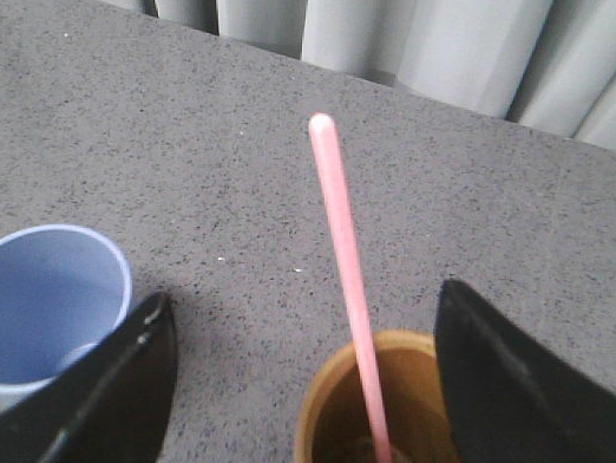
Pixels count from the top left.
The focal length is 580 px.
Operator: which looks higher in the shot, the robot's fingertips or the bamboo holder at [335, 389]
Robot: The robot's fingertips
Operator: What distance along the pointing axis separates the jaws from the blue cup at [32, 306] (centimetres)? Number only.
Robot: 14.9
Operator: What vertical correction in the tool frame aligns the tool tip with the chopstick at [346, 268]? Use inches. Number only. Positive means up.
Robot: -1.3
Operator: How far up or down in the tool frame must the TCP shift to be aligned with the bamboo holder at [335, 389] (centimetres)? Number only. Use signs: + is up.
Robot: -8.4
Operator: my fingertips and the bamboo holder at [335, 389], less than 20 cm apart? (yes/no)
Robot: Yes
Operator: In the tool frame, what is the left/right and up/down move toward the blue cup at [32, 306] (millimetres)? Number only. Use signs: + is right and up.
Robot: (-137, -93)
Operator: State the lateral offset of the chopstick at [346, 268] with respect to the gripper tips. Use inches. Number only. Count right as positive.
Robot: 0.5
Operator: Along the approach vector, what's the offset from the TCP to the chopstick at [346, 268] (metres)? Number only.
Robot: 0.080
